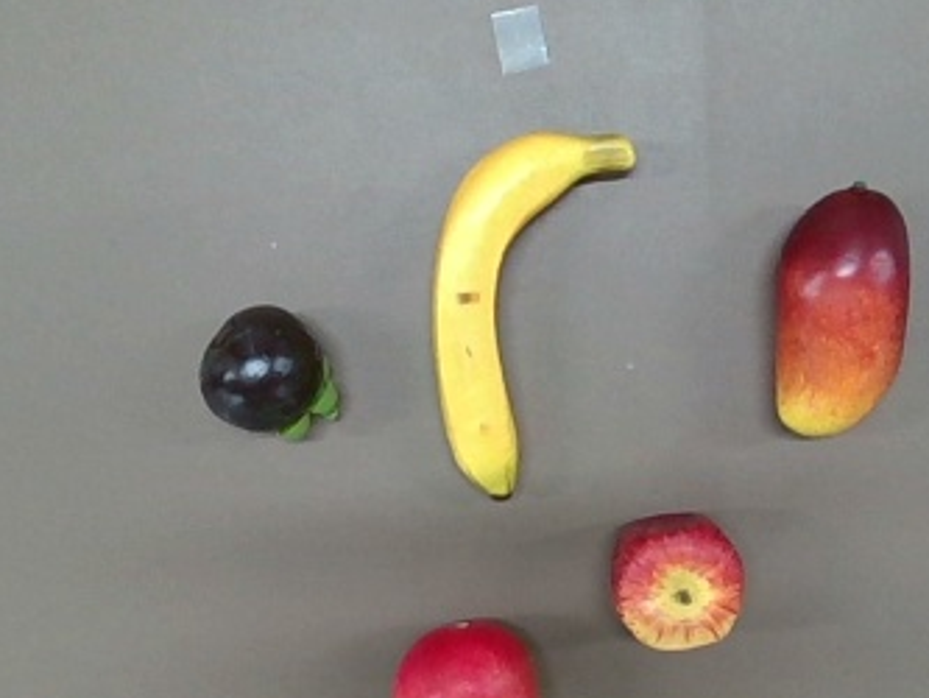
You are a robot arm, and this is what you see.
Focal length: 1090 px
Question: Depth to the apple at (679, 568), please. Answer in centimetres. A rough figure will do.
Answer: 53 cm

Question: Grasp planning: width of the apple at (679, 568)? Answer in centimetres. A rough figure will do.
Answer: 6 cm

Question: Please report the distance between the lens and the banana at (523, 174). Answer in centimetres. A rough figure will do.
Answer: 52 cm

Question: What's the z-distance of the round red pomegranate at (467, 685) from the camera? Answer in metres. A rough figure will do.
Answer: 0.54 m

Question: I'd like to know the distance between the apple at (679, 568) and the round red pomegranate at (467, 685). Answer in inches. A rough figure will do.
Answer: 5 in

